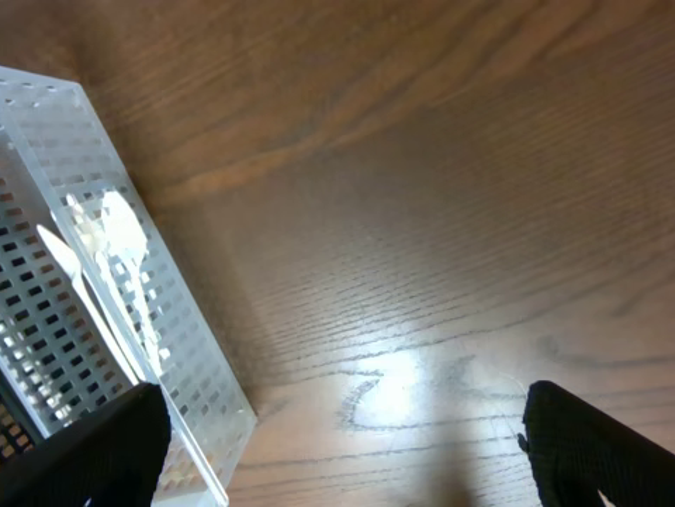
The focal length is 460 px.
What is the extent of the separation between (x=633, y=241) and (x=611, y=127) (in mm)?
76

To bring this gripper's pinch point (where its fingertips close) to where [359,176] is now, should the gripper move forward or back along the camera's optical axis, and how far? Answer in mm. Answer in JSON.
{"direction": "forward", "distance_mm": 229}

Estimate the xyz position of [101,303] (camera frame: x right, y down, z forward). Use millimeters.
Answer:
(-149, 32, 289)

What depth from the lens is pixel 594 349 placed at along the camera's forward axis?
320 mm

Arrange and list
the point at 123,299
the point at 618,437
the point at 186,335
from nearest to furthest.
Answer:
the point at 618,437, the point at 123,299, the point at 186,335

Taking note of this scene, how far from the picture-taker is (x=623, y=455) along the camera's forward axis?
2.50 inches

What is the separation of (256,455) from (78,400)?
0.159 m

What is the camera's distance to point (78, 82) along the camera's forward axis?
352 millimetres

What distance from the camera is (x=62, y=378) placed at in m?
0.365

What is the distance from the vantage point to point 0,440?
42.9cm

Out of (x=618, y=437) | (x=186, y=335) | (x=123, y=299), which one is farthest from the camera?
(x=186, y=335)

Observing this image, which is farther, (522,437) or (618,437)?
(522,437)

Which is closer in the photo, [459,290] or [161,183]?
[459,290]

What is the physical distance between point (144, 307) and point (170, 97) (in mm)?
156

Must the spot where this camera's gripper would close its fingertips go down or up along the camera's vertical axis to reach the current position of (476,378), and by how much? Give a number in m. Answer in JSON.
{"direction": "down", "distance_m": 0.060}

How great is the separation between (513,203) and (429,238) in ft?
0.200

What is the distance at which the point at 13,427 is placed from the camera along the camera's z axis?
0.441 m

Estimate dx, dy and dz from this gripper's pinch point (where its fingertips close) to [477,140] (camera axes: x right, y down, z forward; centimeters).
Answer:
(9.2, -10.9, 20.5)

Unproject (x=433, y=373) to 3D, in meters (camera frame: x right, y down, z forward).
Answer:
(0.074, 0.093, 0.353)

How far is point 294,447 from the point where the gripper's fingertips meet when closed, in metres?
0.338

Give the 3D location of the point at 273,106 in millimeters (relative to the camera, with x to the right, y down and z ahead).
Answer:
(-45, -105, 324)

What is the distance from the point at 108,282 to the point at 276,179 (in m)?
0.134

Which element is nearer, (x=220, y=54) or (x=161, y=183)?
(x=220, y=54)

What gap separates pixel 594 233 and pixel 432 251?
10.6 cm

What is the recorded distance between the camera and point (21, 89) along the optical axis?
0.294 meters

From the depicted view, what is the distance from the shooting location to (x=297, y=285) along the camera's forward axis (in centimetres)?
35.8

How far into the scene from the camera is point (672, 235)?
289 millimetres
